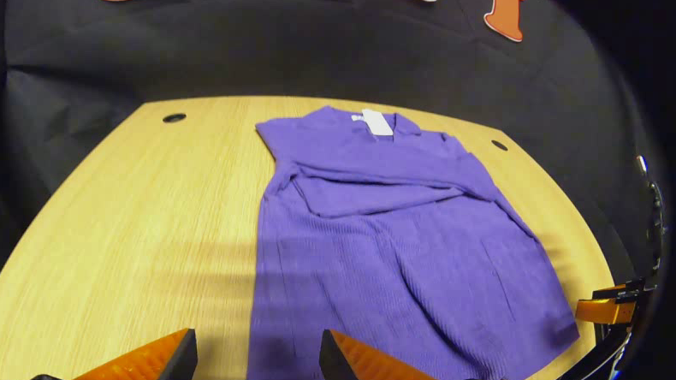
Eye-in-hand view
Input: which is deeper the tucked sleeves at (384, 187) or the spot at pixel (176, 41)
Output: The spot at pixel (176, 41)
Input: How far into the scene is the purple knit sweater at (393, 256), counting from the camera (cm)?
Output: About 29.8 cm
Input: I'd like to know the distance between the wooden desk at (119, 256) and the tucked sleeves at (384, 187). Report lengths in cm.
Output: About 36.8 cm
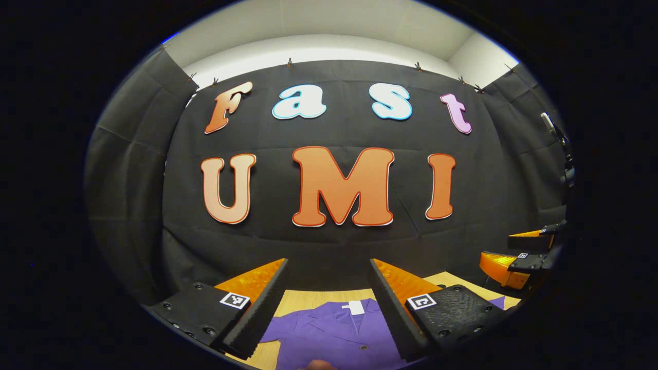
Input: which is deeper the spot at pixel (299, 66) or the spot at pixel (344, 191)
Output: The spot at pixel (299, 66)
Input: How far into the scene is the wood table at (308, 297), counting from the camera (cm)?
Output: About 59.7 cm
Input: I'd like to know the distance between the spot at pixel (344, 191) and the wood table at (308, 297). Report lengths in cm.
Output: About 57.1 cm
